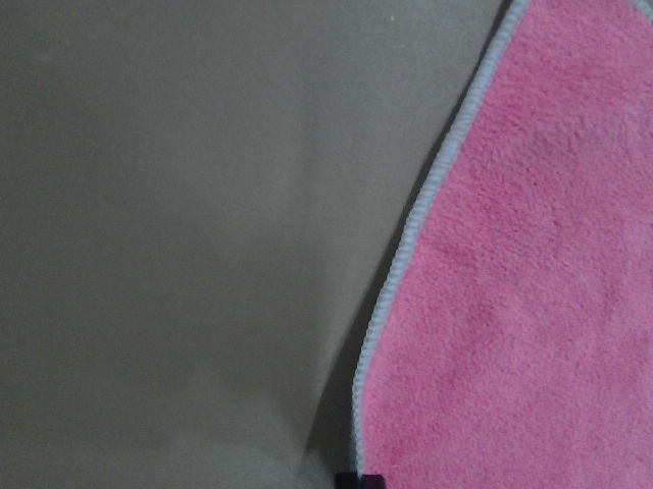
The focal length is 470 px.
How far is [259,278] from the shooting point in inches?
6.26

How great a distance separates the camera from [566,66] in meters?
0.18

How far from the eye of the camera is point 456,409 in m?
0.18

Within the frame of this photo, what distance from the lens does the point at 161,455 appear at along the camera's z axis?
15.5cm

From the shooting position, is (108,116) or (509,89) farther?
(509,89)

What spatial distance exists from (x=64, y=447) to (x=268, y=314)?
0.07 m

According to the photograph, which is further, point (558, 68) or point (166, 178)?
point (558, 68)

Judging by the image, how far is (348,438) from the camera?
17.3 cm

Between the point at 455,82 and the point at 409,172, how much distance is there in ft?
0.12

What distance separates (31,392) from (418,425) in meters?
0.13

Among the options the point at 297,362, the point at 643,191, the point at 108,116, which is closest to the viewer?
the point at 108,116

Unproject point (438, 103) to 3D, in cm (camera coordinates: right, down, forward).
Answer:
(4.1, -5.2, 17.2)

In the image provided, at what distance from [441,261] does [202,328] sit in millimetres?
88

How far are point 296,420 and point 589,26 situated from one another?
0.19 meters

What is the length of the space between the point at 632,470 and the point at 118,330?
0.744 ft

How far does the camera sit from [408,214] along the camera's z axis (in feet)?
0.56

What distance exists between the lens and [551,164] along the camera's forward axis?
0.606 ft

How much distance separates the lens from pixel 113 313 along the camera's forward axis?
147 millimetres

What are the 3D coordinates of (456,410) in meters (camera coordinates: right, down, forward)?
(0.050, 0.063, 0.183)

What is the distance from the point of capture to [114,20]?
0.14 metres

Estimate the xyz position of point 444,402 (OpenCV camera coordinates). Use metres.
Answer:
(0.045, 0.060, 0.181)

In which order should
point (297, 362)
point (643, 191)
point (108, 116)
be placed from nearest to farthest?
point (108, 116) → point (297, 362) → point (643, 191)
